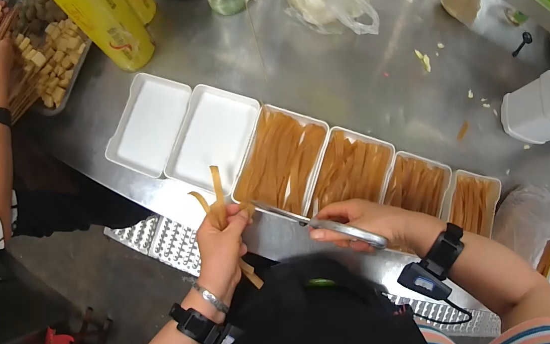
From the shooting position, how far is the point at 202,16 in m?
0.55

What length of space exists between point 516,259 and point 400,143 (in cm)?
30.7

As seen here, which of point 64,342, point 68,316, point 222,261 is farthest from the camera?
point 68,316

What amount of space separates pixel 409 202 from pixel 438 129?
0.523ft

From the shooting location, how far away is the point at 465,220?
19.22 inches

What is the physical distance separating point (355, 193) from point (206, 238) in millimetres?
245

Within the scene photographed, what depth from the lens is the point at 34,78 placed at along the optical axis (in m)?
0.46

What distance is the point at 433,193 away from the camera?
0.50 m

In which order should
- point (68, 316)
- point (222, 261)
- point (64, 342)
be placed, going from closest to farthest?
1. point (222, 261)
2. point (64, 342)
3. point (68, 316)

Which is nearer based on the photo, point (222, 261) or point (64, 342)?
point (222, 261)

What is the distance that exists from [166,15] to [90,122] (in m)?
0.27

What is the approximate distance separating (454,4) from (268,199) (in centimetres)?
55.9

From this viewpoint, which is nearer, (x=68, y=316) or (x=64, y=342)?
(x=64, y=342)

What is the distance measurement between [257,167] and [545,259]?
2.135 ft

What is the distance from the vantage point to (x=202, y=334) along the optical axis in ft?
1.14

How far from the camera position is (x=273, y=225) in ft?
1.66

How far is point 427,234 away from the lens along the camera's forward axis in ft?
1.11

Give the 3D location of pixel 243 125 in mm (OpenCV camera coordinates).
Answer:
(-52, -76, 504)

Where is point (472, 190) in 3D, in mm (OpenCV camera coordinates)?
(370, 46, 498)

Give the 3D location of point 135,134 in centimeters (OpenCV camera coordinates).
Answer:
(-24.2, -6.0, 49.6)

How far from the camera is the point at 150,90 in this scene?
1.689 ft

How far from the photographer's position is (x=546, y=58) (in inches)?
21.34
